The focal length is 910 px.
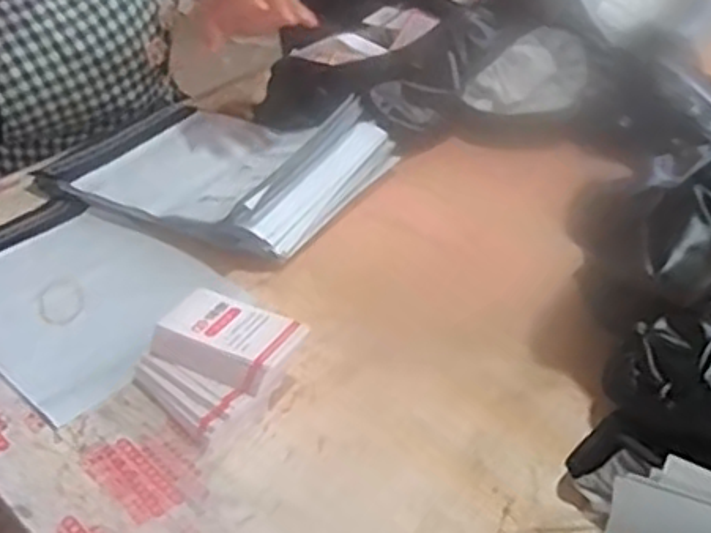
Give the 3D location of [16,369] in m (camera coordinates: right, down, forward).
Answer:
(-0.275, 0.084, 0.732)

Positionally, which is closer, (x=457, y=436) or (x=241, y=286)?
(x=457, y=436)

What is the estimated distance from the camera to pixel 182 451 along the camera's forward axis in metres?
0.65

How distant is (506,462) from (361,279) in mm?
242

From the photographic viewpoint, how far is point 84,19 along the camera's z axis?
1067 millimetres

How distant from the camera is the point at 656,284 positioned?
0.61 meters

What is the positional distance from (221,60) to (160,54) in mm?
77

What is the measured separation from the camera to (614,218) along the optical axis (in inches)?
25.30

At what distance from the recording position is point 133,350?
0.73 m

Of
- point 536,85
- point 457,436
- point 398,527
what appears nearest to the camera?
point 398,527

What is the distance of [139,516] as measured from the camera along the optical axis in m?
0.60

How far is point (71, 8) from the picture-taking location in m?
1.06

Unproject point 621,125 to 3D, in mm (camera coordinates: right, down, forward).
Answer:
(273, -144, 928)

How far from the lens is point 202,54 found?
116.2 cm

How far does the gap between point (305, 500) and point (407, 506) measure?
0.228 feet

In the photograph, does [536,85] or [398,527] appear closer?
[398,527]

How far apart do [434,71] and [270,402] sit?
49.3 cm

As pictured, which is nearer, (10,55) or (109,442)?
(109,442)

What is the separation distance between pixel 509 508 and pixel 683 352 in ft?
0.49

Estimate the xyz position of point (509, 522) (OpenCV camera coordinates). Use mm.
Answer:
(98, 163, 576)

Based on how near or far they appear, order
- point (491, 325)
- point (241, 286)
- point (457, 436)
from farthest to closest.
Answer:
1. point (241, 286)
2. point (491, 325)
3. point (457, 436)

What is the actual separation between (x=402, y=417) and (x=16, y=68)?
0.66 metres

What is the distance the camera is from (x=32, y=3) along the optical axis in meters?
1.04
